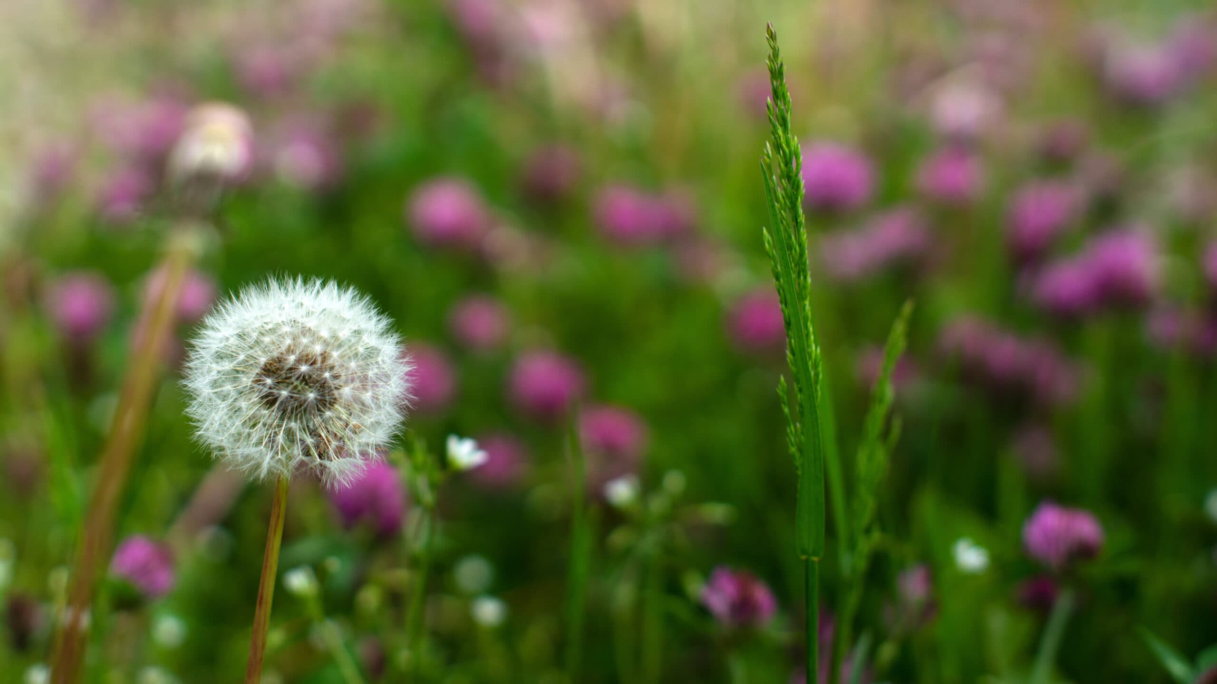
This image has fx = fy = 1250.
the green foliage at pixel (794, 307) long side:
10.6 centimetres.
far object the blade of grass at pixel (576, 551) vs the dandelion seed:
The blade of grass.
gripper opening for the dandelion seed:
4.5 centimetres.
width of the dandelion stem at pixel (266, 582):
0.3 centimetres.
